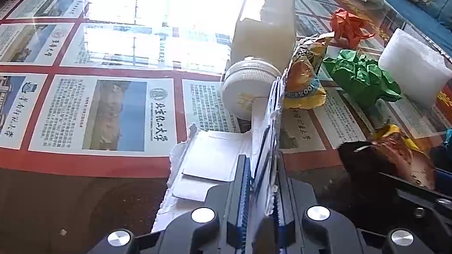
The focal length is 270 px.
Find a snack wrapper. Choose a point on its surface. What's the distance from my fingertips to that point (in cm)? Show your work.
Where the fingertips would meet: at (259, 167), depth: about 13.1 cm
Snack wrapper: at (345, 24), depth: about 33.0 cm
Ahead = object depth - fingertip depth = 33.0 - 13.1 = 19.9 cm
Right of the fingertips: about 11.0 cm
Down from the fingertips: about -12.7 cm
Total distance = sqrt(ahead^2 + right^2 + down^2) = sqrt(19.9^2 + 11.0^2 + (-12.7)^2) = 26.0 cm
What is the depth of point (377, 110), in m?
0.25
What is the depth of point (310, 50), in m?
0.24
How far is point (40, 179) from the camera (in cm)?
10.7
